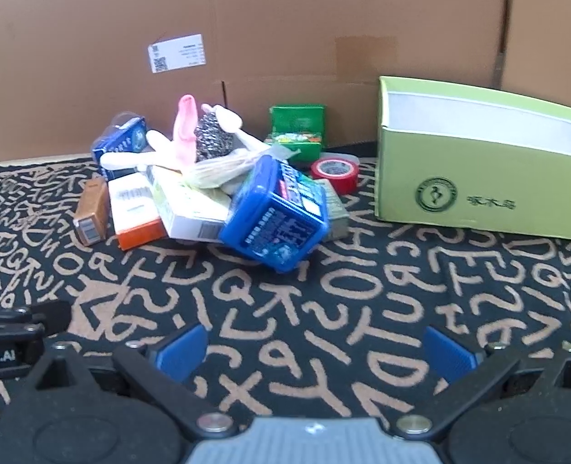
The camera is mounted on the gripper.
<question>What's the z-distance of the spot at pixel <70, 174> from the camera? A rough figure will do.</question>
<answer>Around 43 centimeters.</answer>
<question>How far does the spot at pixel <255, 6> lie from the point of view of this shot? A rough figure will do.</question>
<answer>33 centimeters, roughly.</answer>
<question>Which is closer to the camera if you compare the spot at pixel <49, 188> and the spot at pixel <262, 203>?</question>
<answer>Closer: the spot at pixel <262, 203></answer>
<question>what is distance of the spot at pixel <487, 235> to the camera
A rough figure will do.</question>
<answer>The depth is 26 centimeters.</answer>
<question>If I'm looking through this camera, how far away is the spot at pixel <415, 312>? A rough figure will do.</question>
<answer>Depth: 21 centimeters.</answer>
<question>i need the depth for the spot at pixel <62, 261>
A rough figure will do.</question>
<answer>Roughly 27 centimeters from the viewpoint.</answer>
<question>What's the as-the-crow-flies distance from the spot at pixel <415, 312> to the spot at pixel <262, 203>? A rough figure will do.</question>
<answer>Roughly 12 centimeters.</answer>
